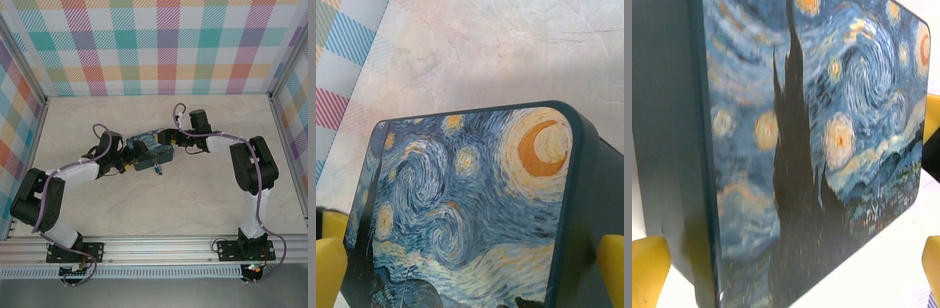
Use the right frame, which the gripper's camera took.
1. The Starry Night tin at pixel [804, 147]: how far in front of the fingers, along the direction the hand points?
0.014 metres.
